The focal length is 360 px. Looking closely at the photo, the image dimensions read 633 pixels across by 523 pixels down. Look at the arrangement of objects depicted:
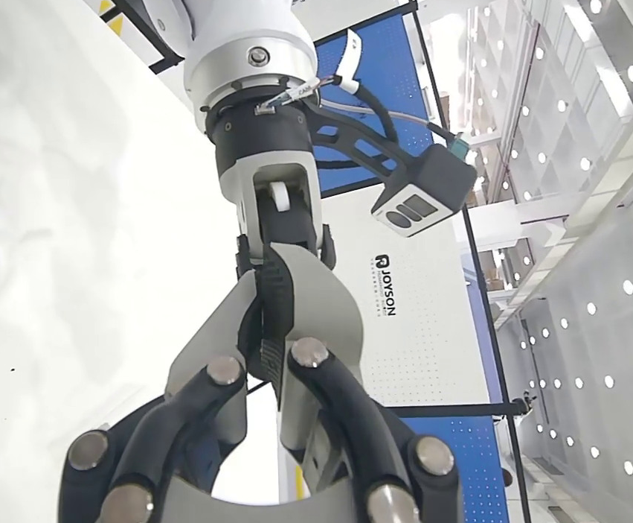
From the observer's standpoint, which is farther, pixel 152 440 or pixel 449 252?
pixel 449 252

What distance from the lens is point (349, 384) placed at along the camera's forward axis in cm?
8.3

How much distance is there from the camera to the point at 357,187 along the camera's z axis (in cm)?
183.7

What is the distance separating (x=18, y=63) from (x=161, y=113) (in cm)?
17.0

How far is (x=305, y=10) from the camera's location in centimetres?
194.1

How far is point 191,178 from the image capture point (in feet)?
1.507

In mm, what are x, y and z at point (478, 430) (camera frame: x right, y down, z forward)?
(670, 706, 1618)

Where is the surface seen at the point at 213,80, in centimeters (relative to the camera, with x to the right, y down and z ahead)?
(-6.3, -11.0, 21.2)

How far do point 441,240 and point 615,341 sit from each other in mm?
4957

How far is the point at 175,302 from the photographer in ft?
1.339

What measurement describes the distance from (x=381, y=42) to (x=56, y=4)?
1.926 metres

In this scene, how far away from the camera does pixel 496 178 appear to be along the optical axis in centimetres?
621.0

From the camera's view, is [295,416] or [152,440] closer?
[152,440]

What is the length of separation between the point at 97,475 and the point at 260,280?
0.062 m

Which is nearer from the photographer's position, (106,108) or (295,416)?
(295,416)

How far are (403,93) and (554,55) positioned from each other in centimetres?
418.0

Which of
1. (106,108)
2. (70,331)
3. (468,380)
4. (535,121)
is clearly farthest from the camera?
(535,121)

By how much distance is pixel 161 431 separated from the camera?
2.68 inches

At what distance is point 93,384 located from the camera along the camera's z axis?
0.295 metres

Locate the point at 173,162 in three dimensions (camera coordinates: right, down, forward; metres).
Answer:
(-0.177, -0.121, 0.428)

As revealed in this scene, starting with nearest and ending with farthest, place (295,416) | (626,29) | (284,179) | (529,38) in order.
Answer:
(295,416), (284,179), (626,29), (529,38)

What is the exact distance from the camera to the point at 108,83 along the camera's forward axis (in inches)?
13.36

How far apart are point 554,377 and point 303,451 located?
779.0 centimetres
